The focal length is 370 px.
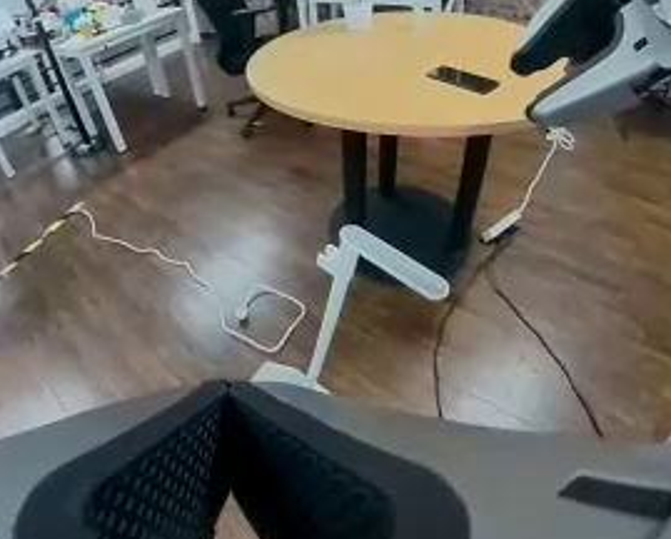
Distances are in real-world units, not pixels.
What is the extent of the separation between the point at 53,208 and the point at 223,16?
149.2cm

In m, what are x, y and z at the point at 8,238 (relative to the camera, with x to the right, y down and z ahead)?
(-1.712, -0.090, 1.513)

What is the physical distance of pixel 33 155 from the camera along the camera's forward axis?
2.105 metres

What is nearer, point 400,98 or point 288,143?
point 400,98

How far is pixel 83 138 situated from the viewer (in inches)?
81.26

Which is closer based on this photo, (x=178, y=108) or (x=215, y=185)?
(x=215, y=185)

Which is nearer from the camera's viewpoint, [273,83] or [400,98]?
[400,98]

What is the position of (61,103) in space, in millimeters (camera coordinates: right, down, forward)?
(-2563, -1526, 2677)

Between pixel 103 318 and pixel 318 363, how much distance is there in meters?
1.008

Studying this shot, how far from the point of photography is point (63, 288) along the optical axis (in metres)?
1.332

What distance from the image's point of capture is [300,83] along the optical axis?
873 mm

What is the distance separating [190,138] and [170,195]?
61.3 centimetres

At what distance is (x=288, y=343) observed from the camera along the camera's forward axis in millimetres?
1235

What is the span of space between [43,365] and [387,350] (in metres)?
1.187

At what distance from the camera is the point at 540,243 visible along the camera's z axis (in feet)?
4.953

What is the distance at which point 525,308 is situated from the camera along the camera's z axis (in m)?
1.320

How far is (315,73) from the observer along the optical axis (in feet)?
2.998

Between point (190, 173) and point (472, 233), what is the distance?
142.7 centimetres

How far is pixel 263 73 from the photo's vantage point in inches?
36.91

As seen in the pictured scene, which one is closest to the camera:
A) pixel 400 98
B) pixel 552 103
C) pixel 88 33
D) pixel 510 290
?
pixel 552 103

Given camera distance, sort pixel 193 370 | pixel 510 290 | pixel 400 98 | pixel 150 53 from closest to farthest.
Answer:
1. pixel 400 98
2. pixel 193 370
3. pixel 510 290
4. pixel 150 53

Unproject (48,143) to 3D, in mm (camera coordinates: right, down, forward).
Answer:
(-2216, -929, 2244)

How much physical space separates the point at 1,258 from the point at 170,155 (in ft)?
3.728
